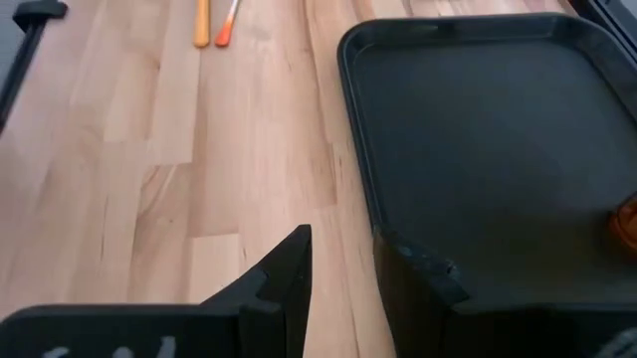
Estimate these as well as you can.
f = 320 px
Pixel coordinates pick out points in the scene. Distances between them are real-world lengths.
<question>Point (19, 277) to point (165, 292), how far?</question>
<answer>Approx. 12.4 centimeters</answer>
<question>Tell which is farther away: point (199, 89) or point (165, 292).</question>
<answer>Point (199, 89)</answer>
<question>What's the range from the camera to point (454, 254)?</question>
<answer>Approx. 29.0 centimeters</answer>
<question>depth of point (500, 192)</question>
<answer>Approx. 32.1 centimeters</answer>
<question>What is the distance between the camera and point (19, 277)?</question>
<answer>Approx. 26.7 centimeters</answer>
<question>Check whether the distance from the camera to point (489, 40) is below 18 centimeters. Reply YES or NO.</question>
<answer>NO</answer>
<question>I need the actual distance from point (500, 192) to point (454, 254), not the on-screen one.</question>
<answer>Approx. 8.7 centimeters</answer>
